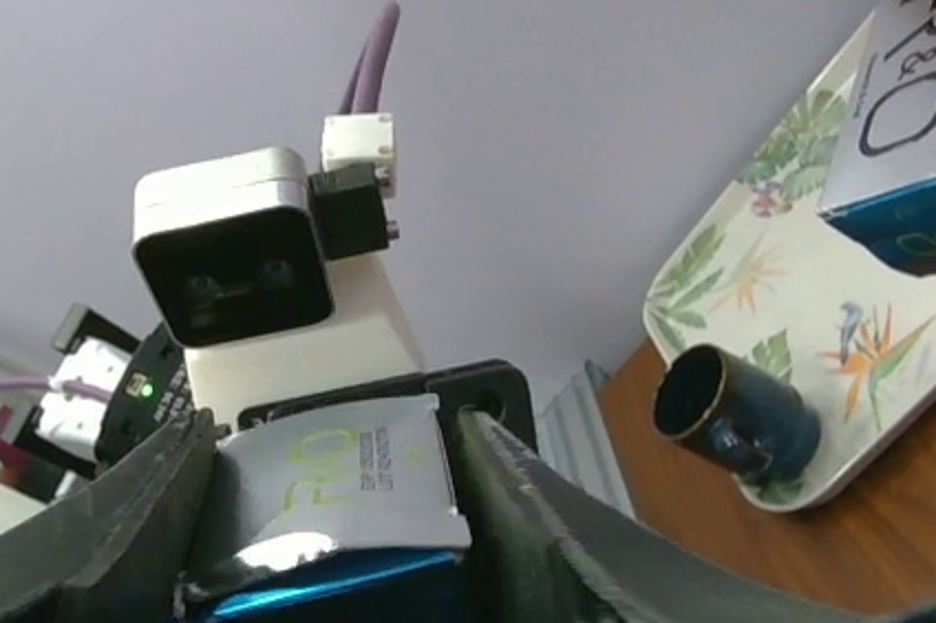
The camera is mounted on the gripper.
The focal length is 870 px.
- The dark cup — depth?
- The z-distance from the camera to the dark cup is 49.0 cm.
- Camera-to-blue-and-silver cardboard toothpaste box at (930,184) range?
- Judging by eye, the blue-and-silver cardboard toothpaste box at (930,184) is 21.8 cm from the camera.
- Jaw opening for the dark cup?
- To fit around the dark cup, the fingers should spread 6.0 cm.
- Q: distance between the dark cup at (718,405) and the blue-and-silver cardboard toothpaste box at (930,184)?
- The dark cup at (718,405) and the blue-and-silver cardboard toothpaste box at (930,184) are 29.1 cm apart.
